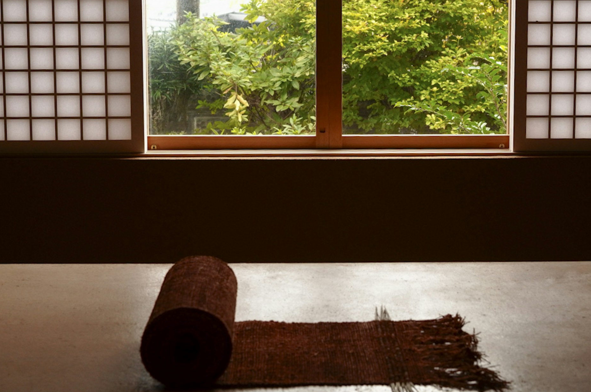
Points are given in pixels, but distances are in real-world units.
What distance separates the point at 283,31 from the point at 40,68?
1.47 meters

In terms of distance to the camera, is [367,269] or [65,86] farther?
[65,86]

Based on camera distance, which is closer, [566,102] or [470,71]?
[566,102]

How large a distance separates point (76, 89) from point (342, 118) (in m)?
1.32

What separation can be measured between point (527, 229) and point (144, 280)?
210 centimetres

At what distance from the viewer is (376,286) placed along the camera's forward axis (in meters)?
1.92

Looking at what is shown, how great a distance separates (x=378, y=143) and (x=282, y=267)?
1.73 metres

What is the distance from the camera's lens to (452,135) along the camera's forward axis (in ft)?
12.2

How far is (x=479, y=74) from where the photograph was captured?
5.69m

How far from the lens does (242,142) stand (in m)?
3.74

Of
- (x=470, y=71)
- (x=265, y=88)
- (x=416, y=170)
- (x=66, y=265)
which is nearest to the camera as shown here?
(x=66, y=265)

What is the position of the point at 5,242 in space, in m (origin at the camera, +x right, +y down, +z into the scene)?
(-1.21, 0.19, 3.67)

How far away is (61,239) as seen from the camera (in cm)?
367

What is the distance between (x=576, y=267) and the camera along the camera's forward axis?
6.73ft

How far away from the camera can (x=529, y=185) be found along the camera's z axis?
3610mm

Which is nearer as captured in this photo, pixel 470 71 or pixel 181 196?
pixel 181 196

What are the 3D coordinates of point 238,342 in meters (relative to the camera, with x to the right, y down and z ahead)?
(-0.10, 0.27, 1.61)

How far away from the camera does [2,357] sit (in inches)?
62.0

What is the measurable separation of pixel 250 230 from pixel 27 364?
2127mm

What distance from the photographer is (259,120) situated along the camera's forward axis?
4480 mm

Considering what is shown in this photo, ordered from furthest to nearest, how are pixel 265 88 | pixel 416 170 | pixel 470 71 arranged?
pixel 470 71 → pixel 265 88 → pixel 416 170

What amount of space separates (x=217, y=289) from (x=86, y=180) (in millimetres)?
2230

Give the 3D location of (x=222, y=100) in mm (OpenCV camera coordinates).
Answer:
(-374, -490, 4349)
